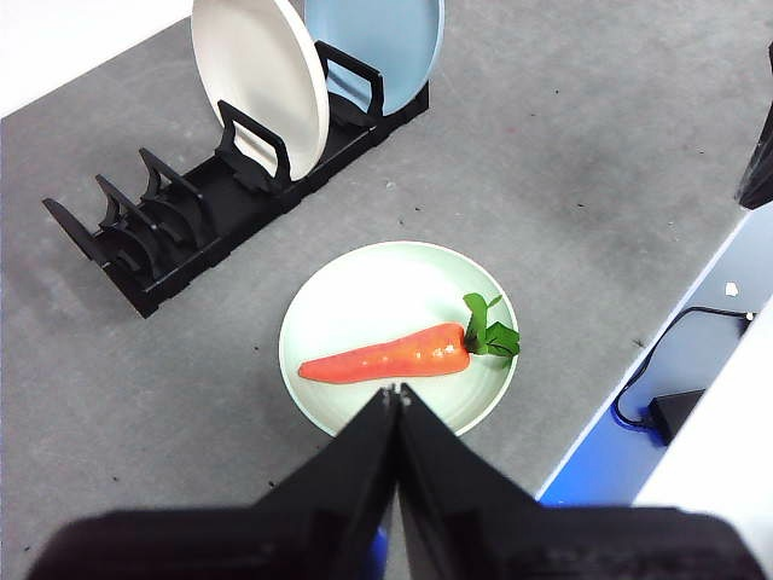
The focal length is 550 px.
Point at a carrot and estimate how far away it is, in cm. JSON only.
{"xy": [433, 351], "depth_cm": 44.7}
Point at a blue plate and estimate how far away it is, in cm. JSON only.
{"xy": [393, 35], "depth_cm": 60.9}
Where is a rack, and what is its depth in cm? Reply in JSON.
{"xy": [151, 244], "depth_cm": 54.2}
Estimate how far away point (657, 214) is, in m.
0.54
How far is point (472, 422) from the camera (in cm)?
41.6
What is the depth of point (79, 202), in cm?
61.7
